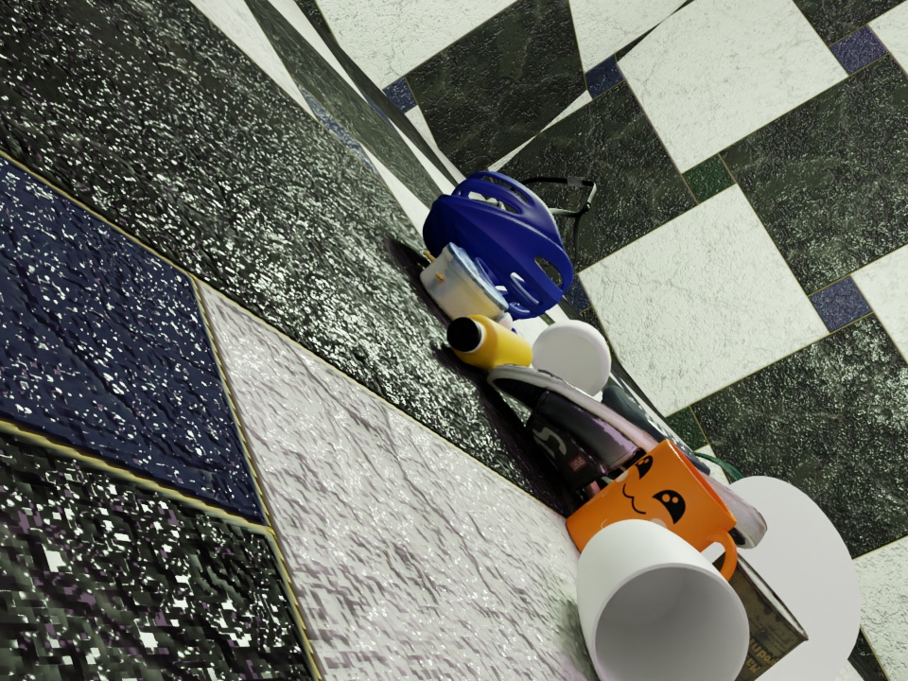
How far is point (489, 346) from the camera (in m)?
0.755
